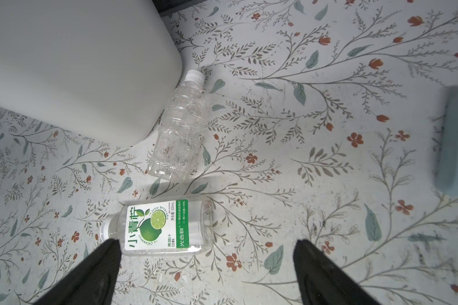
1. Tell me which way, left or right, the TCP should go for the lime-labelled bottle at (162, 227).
Left.
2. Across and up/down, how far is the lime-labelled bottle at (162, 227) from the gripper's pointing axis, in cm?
5.5 centimetres to the left, then 11.6 centimetres down.
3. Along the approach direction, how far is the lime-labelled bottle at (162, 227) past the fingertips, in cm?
11.2 centimetres.
